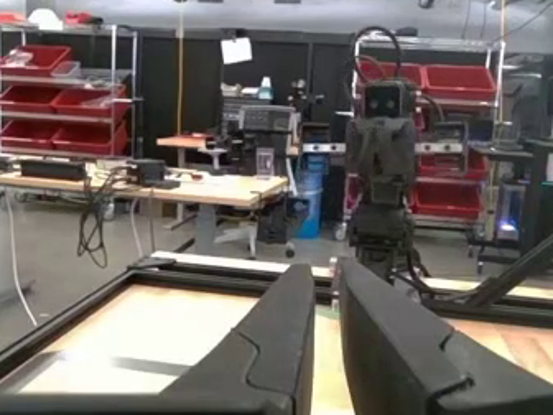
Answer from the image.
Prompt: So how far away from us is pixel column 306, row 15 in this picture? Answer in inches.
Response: 197.9in

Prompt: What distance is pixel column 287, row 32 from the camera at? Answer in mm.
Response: 4992mm

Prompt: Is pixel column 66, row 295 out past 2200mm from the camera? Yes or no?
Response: Yes

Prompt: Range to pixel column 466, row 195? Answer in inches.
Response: 175.5in

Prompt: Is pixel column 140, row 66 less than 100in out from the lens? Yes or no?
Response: No

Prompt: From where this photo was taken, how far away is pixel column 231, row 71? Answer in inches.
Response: 197.6in

